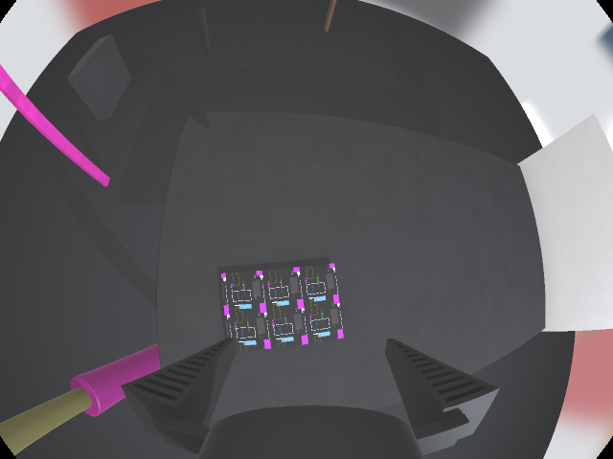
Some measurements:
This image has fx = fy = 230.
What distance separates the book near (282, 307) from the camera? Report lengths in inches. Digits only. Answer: 13.2
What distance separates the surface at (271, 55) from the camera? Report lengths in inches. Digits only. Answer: 65.5
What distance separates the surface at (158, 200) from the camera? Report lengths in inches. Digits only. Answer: 47.1
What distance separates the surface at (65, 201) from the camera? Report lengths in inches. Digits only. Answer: 41.7
